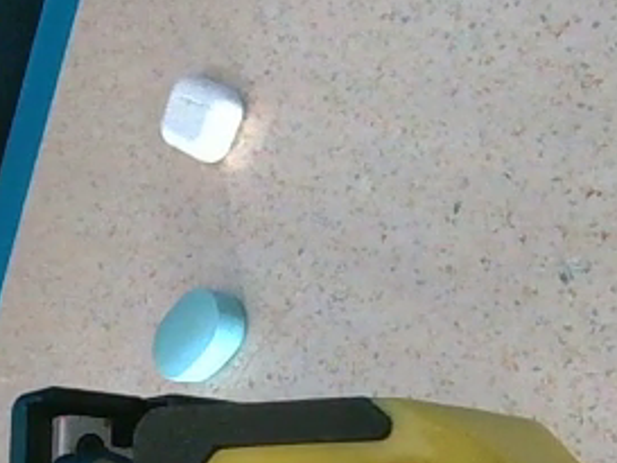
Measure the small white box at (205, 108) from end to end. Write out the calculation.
True size: about 4.3 cm
Opposite edges: (190, 155), (214, 82)
Size in the image = sqrt((214 - 190)^2 + (155 - 82)^2) = 77 px
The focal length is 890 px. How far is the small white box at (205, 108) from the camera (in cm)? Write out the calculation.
Depth = focal length * true size / size in the image = 890 * 4.3 / 77 = 49.7 cm
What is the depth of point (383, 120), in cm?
43.5
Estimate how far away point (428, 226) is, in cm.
40.8
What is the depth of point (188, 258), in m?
0.53
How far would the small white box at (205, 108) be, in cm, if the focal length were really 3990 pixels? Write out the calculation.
Depth = focal length * true size / size in the image = 3990 * 4.3 / 77 = 222.8 cm
